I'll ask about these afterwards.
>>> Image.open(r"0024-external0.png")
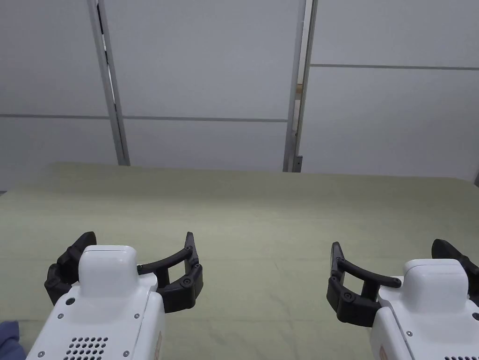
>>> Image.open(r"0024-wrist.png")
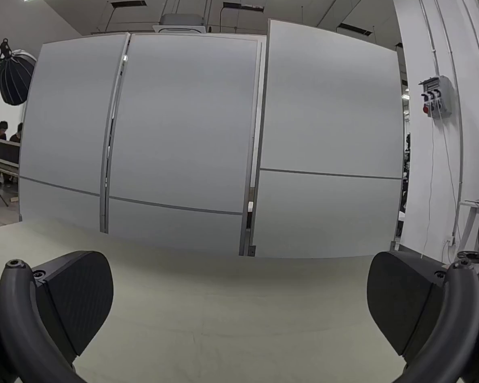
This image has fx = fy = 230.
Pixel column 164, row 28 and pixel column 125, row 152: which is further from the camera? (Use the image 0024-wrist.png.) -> pixel column 164, row 28
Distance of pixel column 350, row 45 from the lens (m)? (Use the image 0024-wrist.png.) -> 1.37
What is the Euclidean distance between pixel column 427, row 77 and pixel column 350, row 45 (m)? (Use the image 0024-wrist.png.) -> 1.16
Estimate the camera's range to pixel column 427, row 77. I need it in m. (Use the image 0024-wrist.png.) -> 1.66
